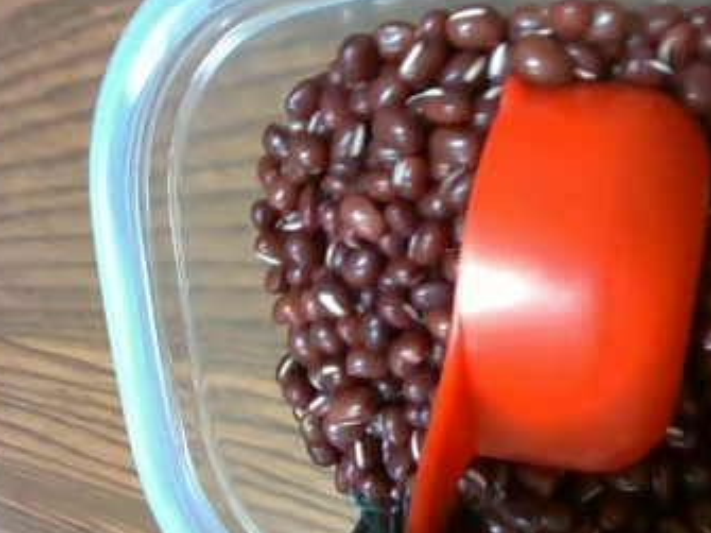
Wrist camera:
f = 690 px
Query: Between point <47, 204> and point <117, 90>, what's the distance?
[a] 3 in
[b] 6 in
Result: [b]
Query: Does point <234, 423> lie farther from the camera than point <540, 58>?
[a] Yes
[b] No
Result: [a]
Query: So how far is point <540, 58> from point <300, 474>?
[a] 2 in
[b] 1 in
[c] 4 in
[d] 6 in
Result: [d]
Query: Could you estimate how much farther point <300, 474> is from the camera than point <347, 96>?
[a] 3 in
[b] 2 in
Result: [a]
